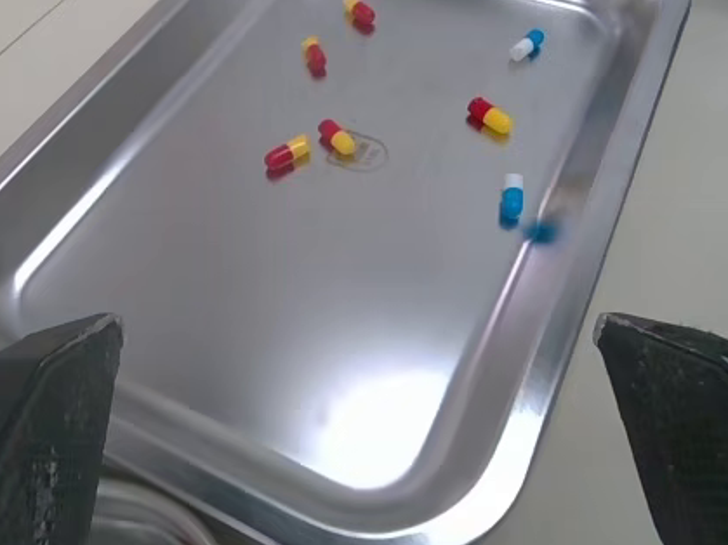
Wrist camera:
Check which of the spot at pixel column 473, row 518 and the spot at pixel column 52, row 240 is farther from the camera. The spot at pixel column 52, row 240.
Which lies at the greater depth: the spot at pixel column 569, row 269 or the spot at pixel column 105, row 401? The spot at pixel column 569, row 269.
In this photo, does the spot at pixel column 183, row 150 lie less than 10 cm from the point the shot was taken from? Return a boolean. False
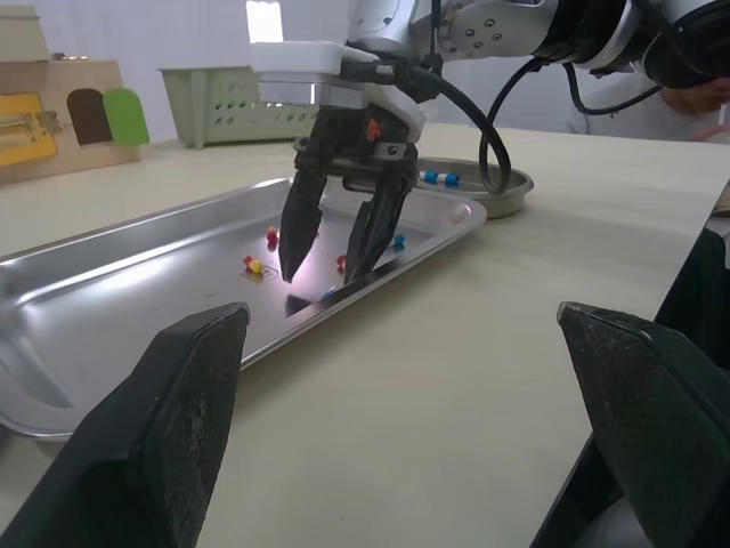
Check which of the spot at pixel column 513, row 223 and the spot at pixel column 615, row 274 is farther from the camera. The spot at pixel column 513, row 223.
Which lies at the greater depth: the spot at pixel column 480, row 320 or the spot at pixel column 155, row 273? The spot at pixel column 155, row 273.
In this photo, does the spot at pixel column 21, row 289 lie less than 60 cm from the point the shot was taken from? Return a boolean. True
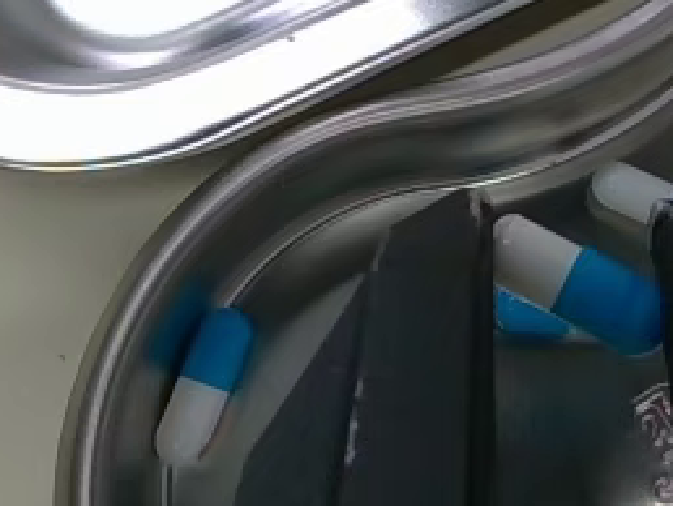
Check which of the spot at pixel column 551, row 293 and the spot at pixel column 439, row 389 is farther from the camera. The spot at pixel column 551, row 293.
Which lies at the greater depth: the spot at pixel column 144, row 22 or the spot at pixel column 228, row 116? The spot at pixel column 144, row 22.
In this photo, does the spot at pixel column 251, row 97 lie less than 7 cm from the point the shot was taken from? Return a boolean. False
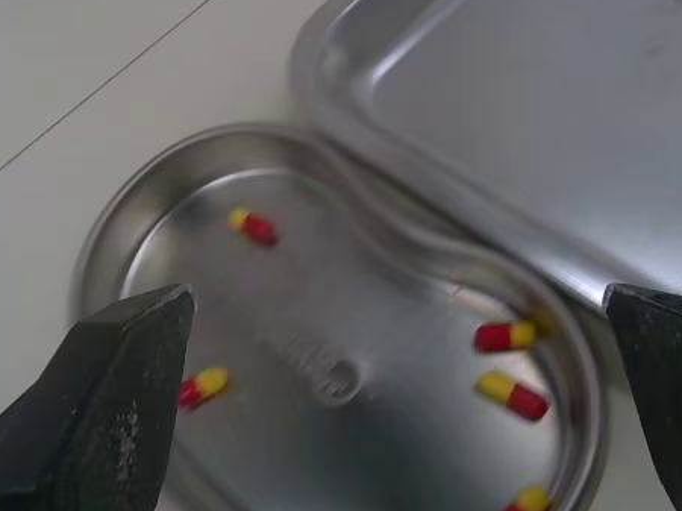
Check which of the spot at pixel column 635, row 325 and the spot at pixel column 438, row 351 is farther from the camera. The spot at pixel column 438, row 351.
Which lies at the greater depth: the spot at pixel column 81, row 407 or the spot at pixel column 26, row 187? The spot at pixel column 26, row 187.
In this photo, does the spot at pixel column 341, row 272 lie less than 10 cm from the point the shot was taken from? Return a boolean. False
